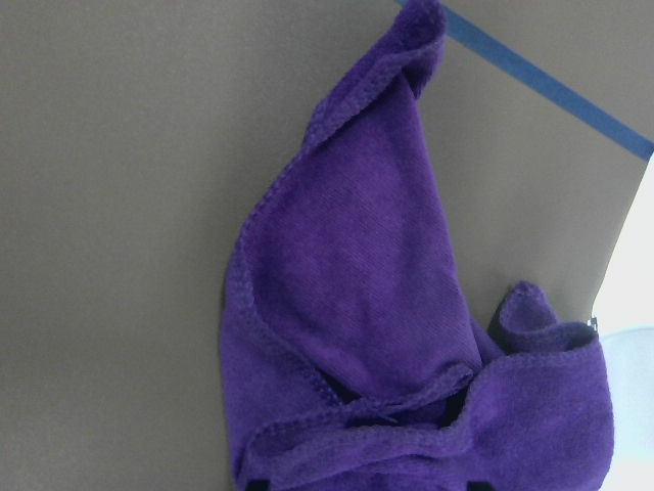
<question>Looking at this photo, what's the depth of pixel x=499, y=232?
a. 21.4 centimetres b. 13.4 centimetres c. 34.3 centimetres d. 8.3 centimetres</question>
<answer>a</answer>
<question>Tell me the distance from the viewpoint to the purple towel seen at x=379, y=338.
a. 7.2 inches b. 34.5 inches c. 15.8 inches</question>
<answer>a</answer>
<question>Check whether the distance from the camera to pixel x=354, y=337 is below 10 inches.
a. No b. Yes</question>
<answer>b</answer>
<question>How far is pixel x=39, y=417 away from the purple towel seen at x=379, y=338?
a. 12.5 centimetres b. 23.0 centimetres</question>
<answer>a</answer>
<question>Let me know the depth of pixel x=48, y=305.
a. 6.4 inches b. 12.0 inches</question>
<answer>a</answer>
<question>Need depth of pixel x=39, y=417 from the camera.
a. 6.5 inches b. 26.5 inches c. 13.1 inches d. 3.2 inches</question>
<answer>a</answer>
